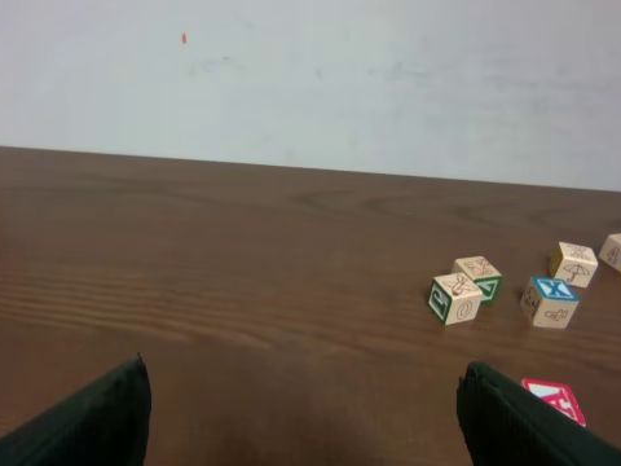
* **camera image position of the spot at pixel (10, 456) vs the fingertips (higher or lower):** lower
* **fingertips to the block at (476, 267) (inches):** 12.4
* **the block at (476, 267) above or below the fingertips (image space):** above
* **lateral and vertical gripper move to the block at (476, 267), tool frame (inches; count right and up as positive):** (5.9, -4.6)
